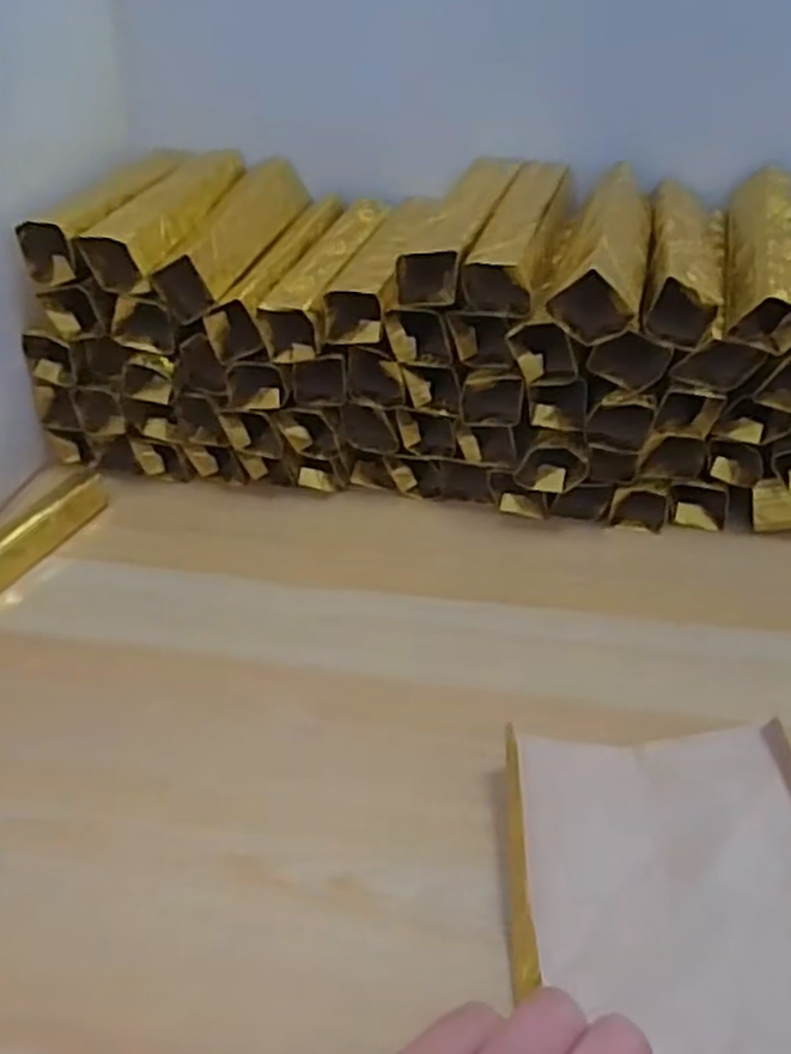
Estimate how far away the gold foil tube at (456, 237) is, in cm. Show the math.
Endpoints: (485, 160), (412, 309)
Physical size: about 8.4 cm
Size in the image = sqrt((485 - 412)^2 + (309 - 160)^2) = 166 px
Focal length: about 870 px
Depth = focal length * physical size / size in the image = 870 * 8.4 / 166 = 44.0 cm
